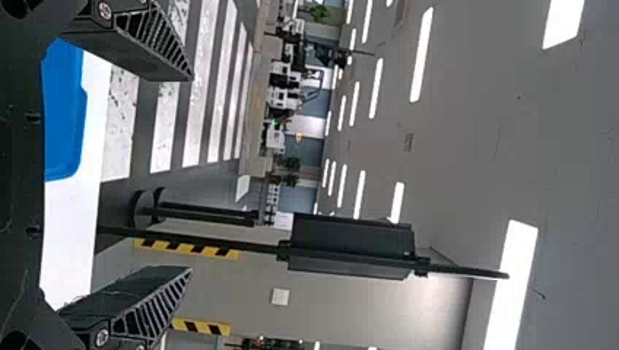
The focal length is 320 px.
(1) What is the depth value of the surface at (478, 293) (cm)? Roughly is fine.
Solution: Approximately 238cm.
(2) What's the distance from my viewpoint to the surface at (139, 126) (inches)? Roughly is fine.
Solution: The surface at (139, 126) sits about 85in away.
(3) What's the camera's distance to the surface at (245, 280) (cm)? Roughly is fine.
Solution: Estimated at 238cm.
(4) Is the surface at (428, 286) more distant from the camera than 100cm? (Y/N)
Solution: Y
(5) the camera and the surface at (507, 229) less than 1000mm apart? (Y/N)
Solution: N
